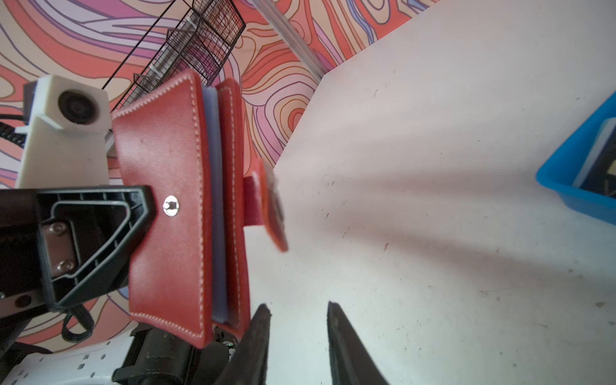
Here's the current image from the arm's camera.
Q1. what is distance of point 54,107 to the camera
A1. 0.139 m

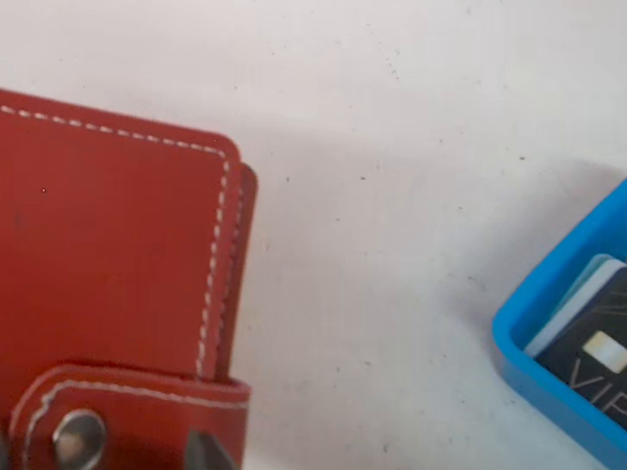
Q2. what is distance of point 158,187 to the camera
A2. 0.101 m

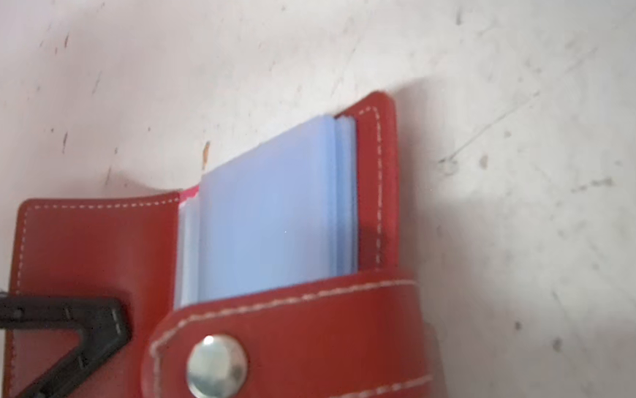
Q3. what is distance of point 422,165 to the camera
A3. 0.120 m

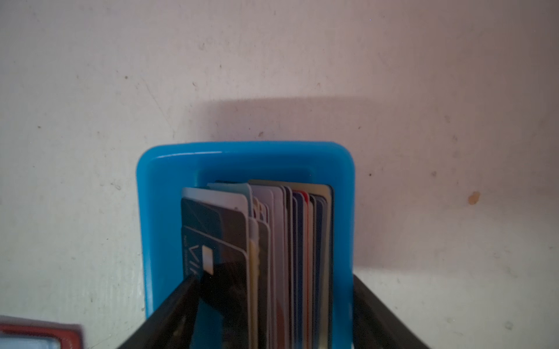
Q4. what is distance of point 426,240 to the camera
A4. 0.120 m

